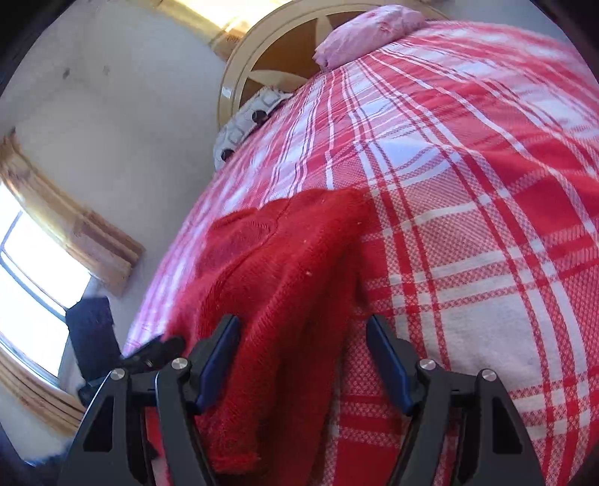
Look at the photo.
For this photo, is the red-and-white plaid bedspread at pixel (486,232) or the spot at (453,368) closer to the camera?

spot at (453,368)

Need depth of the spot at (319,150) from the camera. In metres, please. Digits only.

0.299

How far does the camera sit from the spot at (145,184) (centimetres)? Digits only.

155.8

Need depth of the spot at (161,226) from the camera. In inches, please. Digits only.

63.2

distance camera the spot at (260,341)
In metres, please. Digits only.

0.099

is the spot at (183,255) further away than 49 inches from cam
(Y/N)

N

